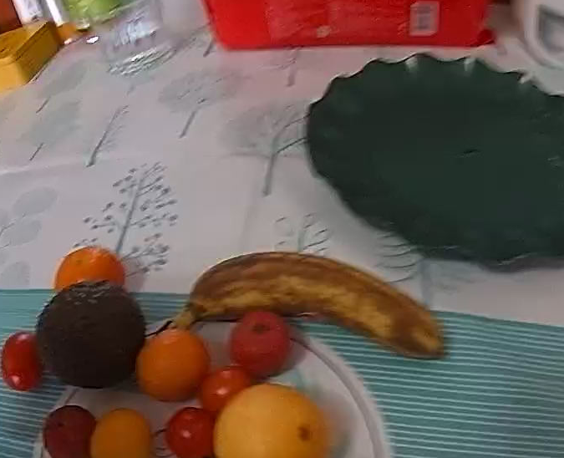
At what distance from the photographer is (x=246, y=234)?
0.347 m

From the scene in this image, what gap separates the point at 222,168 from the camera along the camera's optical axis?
0.398 m

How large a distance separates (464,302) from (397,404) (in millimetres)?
80

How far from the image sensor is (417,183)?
0.355 m

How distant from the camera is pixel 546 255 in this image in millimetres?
281

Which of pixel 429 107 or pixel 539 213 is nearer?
pixel 539 213

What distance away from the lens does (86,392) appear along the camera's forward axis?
0.279 meters

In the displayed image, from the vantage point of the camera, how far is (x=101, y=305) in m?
0.254

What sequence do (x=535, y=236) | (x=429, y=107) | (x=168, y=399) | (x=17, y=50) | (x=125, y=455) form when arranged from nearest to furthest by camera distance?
(x=125, y=455) < (x=168, y=399) < (x=535, y=236) < (x=429, y=107) < (x=17, y=50)

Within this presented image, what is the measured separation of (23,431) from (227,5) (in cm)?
42.7

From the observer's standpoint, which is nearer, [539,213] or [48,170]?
[539,213]

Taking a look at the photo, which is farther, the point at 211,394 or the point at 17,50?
the point at 17,50

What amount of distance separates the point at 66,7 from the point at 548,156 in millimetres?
597

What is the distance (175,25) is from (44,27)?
0.642 ft

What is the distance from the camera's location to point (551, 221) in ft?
1.038

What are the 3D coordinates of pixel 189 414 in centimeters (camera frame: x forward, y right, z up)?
(23.8, -4.7, -9.1)

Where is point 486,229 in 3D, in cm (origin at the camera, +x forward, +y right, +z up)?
(32.1, 13.4, 0.5)

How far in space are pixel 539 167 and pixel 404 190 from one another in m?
0.113

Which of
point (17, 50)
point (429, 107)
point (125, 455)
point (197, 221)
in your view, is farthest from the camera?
point (17, 50)

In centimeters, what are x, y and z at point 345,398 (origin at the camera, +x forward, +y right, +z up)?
(25.9, 3.4, -8.9)

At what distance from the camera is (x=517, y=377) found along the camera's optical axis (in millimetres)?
255

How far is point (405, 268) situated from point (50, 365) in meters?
0.219

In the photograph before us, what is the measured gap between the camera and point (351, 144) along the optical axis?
381mm
